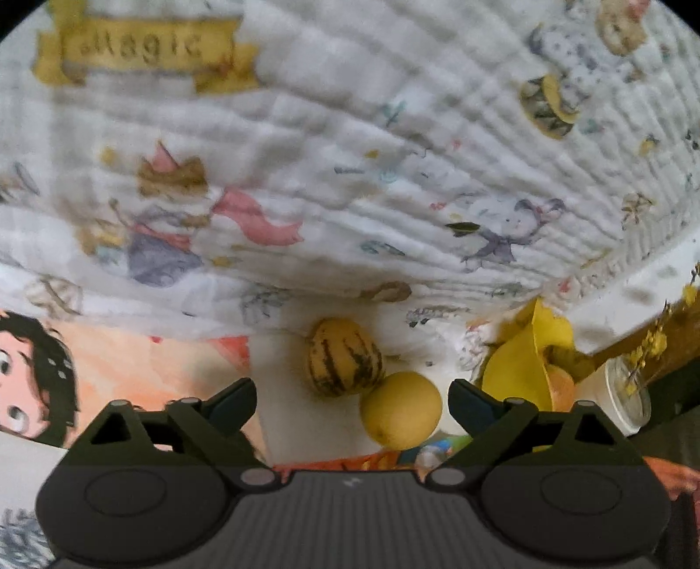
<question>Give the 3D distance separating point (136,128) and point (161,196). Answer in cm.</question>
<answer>approx. 3.0 cm</answer>
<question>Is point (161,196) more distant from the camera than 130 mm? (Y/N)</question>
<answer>N</answer>
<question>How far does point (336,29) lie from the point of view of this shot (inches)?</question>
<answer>approx. 2.4 in</answer>
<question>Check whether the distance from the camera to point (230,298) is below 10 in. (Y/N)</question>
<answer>Y</answer>
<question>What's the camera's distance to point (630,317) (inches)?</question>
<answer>approx. 12.3 in</answer>
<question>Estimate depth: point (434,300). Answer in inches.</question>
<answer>approx. 9.2 in</answer>
